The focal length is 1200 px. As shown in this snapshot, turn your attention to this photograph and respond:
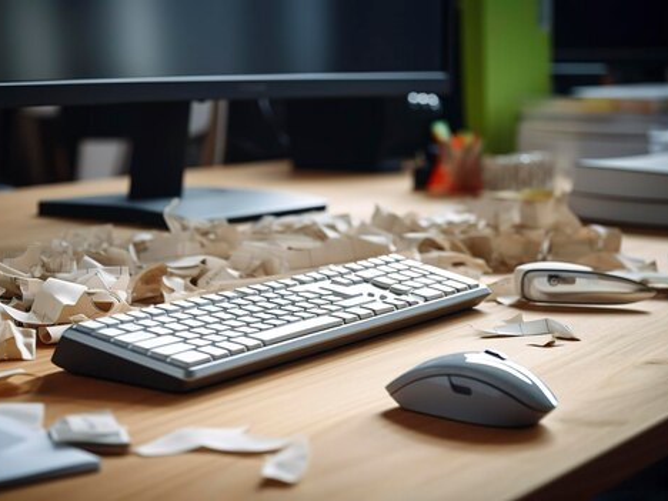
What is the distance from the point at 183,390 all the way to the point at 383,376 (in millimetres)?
137

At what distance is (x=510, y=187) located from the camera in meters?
1.71

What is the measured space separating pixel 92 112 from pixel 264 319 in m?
2.30

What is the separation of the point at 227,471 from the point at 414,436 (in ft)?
0.38

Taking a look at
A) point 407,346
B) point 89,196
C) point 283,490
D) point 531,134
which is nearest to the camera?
point 283,490

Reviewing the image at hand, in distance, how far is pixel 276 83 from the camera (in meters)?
1.40

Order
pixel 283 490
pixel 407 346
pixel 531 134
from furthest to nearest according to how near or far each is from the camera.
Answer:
pixel 531 134, pixel 407 346, pixel 283 490

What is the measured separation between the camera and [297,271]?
1052 mm

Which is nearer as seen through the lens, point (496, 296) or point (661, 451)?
point (661, 451)

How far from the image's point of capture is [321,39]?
1.48m

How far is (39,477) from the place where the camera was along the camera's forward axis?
57cm

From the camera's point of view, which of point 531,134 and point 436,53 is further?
point 531,134

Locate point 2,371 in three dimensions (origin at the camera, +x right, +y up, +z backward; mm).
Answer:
(-210, -77, -750)

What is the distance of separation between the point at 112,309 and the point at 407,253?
32cm

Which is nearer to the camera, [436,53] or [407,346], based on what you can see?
[407,346]

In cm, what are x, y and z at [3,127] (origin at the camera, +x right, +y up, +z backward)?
(-89, 33, -319)

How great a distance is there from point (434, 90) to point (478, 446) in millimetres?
1091

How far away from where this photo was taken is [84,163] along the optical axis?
134 inches

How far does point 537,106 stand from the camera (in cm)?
210

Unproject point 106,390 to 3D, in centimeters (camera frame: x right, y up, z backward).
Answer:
(-14, -8, -72)

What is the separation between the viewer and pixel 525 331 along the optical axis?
89 centimetres

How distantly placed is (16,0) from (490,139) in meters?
1.12

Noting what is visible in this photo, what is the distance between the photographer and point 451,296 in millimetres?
938
